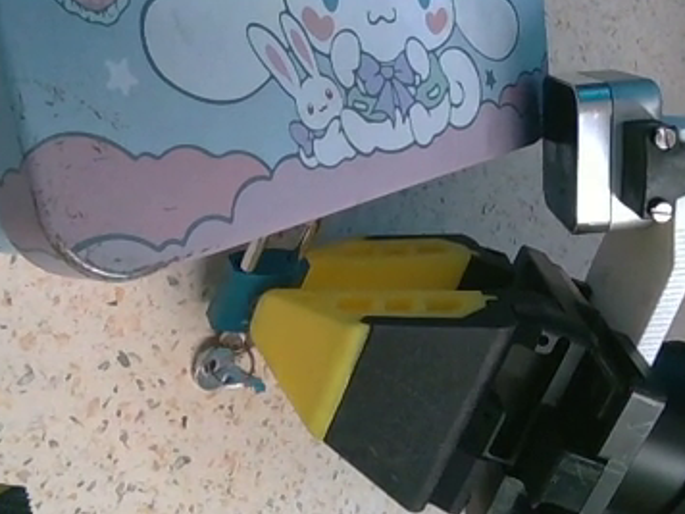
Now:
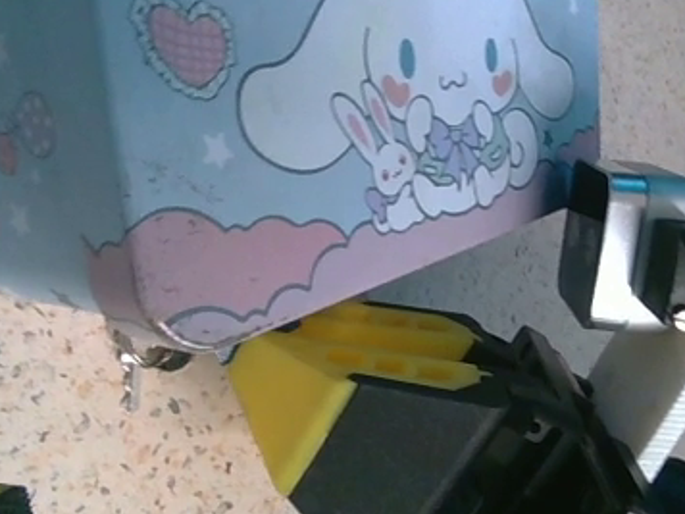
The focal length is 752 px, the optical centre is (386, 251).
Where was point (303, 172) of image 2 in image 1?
[218, 102]
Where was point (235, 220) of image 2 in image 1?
[145, 148]
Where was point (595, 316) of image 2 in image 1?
moved
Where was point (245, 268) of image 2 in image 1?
[156, 196]
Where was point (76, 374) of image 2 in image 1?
[16, 326]
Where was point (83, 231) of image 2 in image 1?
out of view
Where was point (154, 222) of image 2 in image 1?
[55, 146]
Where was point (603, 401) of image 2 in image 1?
moved
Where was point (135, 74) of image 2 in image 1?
out of view
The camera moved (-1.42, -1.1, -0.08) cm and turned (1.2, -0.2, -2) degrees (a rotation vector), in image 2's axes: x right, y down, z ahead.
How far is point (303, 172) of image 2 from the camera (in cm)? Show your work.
Same point in image 1: (218, 102)
Lens distortion: small
Corrected for the turn = (218, 102) rotated by (-1.2, 0.2, 2) degrees = (226, 113)
Parallax in x = 226 - 303 = -77 px
Pixels from centre = 226 - 386 = -160 px
Depth = (focal length * move right - pixels from centre * move ahead) / parallax = (752 * (-1.42) - (-160) * (-0.08)) / (-77) = (-1067.84 - 12.8) / (-77) = -1080.64 / (-77) = 14.0 cm
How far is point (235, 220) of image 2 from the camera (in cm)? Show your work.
Same point in image 1: (145, 148)
Lens distortion: small
Corrected for the turn = (145, 148) rotated by (-1.2, 0.2, 2) degrees = (152, 156)
Parallax in x = 152 - 235 = -83 px
Pixels from centre = 152 - 386 = -234 px
Depth = (focal length * move right - pixels from centre * move ahead) / parallax = (752 * (-1.42) - (-234) * (-0.08)) / (-83) = (-1067.84 - 18.72) / (-83) = -1086.56 / (-83) = 13.1 cm
